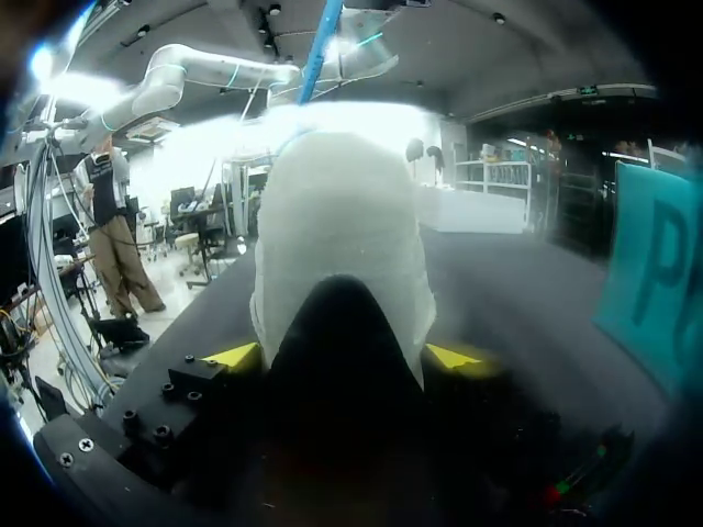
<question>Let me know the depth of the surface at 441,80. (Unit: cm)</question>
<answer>316.6</answer>
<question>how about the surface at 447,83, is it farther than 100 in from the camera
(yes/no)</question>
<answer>yes</answer>
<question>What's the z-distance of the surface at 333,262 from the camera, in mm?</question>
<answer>88</answer>
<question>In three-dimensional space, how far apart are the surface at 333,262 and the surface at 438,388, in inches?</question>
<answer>2.6</answer>
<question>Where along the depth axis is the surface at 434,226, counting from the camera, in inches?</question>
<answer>20.1</answer>
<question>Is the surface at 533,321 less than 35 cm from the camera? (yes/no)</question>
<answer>yes</answer>
